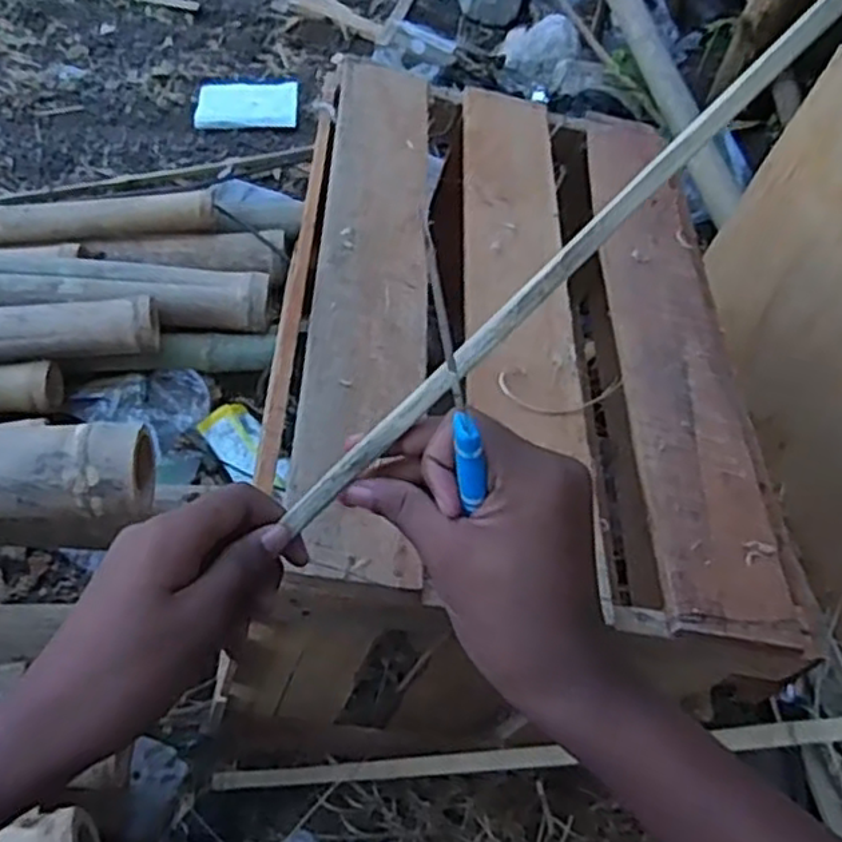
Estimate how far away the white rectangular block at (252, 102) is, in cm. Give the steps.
Edges: (196, 105), (298, 104)
True span ≈ 18.3 cm
Span in the image = √((298 − 196)² + (105 − 104)²) = 102 px
Focal length ≈ 830 px
Depth = focal length × true span ÷ span in the image = 830 × 18.3 ÷ 102 = 148.9 cm
